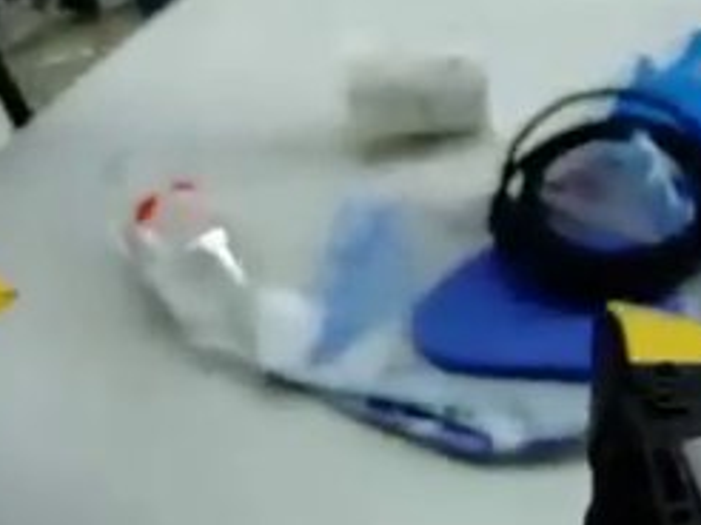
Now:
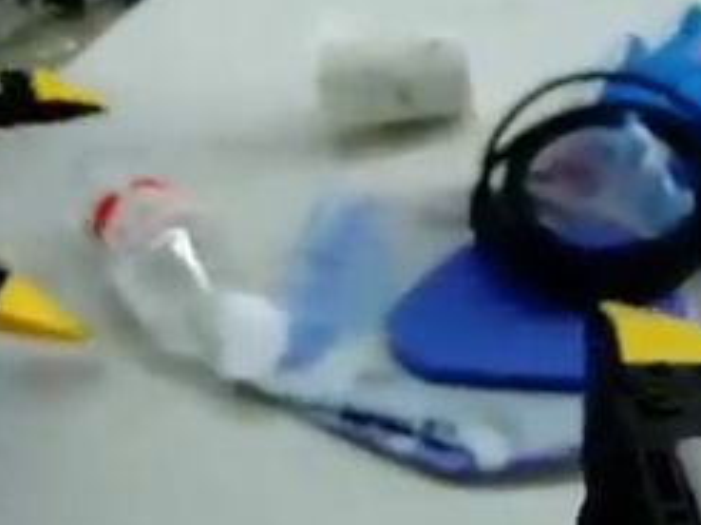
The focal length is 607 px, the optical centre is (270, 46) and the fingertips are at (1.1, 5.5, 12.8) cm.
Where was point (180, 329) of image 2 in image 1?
[216, 324]
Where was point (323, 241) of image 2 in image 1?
[351, 243]
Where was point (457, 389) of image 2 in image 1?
[475, 378]
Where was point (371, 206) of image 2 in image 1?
[396, 212]
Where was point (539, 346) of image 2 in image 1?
[553, 340]
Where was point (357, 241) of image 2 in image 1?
[382, 243]
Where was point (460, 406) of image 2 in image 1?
[478, 394]
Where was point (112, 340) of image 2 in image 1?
[147, 335]
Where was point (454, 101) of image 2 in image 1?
[473, 115]
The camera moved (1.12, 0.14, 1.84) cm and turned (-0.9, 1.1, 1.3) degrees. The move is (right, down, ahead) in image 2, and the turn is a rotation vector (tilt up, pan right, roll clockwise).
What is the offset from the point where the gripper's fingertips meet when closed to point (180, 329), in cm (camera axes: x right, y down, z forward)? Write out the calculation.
Same point in image 1: (216, 324)
Lens distortion: too large to triangulate
Estimated depth: about 23.6 cm
Right of the camera: about -3.8 cm
Down from the camera: about 12.0 cm
From the fingertips = (right, down, depth) - fingertips = (-3.8, 12.0, 23.6) - (1.1, 5.5, 12.8) = (-4.9, 6.5, 10.8) cm
Between the fingers? no
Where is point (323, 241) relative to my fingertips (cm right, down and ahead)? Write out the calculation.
Same point in image 1: (351, 243)
Lens distortion: too large to triangulate
Estimated depth: about 25.3 cm
Right of the camera: about 2.3 cm
Down from the camera: about 8.5 cm
From the fingertips = (right, down, depth) - fingertips = (2.3, 8.5, 25.3) - (1.1, 5.5, 12.8) = (1.2, 3.0, 12.5) cm
Between the fingers? no
